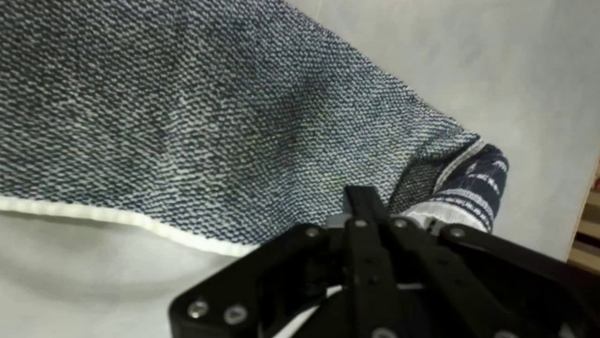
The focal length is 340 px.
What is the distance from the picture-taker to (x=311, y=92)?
21.7 centimetres

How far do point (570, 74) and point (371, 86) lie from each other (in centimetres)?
26.0

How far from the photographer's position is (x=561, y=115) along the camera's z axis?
1.182ft

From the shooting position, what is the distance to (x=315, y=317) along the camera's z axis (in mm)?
86

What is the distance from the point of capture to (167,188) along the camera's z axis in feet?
0.595

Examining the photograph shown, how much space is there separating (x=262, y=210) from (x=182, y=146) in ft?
0.182

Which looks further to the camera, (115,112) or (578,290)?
(115,112)

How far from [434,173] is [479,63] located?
0.107m

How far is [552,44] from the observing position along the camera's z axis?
13.01 inches

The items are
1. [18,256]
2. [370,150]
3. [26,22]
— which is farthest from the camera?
[370,150]

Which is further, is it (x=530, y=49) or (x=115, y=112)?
(x=530, y=49)

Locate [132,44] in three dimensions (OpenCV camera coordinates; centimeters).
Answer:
(-8.3, -6.3, 17.1)

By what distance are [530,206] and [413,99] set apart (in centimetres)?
22.0

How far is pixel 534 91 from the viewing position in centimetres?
33.4

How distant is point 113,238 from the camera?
202mm

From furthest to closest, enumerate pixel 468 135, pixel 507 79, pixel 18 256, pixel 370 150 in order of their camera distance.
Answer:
pixel 507 79 → pixel 468 135 → pixel 370 150 → pixel 18 256

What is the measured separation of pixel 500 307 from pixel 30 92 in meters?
0.201

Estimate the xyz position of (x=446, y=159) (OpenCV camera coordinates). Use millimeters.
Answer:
(118, -9, 276)

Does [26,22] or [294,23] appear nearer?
[26,22]

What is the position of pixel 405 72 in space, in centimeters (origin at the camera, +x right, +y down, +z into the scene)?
(8.1, -7.6, 26.5)

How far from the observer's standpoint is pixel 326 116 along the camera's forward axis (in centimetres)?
22.5

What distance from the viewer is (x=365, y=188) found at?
0.159 metres

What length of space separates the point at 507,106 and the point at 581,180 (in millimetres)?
170
